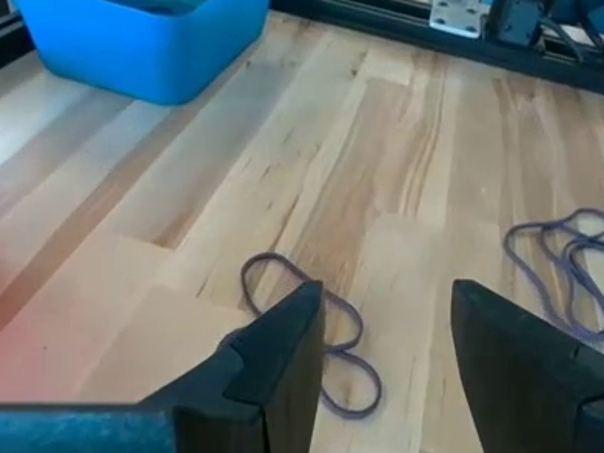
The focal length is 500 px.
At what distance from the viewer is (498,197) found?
0.321 m

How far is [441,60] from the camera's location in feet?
1.526

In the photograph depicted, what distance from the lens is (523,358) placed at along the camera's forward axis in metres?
0.070

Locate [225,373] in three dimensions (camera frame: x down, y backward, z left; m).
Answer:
(0.019, -0.066, 0.010)

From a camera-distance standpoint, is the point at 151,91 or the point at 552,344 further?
the point at 151,91

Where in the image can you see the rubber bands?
[573,258]

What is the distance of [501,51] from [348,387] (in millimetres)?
383

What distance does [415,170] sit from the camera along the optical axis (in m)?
0.332

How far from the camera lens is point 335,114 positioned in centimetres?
37.1

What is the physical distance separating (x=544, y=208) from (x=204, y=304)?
227mm

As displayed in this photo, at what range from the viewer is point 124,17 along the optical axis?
308 mm

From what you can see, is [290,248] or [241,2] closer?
[290,248]

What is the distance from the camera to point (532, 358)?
0.068 meters

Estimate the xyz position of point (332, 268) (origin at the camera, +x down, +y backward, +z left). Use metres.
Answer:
(0.022, -0.261, -0.016)

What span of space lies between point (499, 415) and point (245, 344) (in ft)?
0.140

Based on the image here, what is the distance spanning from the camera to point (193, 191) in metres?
0.292

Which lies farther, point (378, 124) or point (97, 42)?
point (378, 124)

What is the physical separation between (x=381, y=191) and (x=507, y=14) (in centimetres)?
26.3
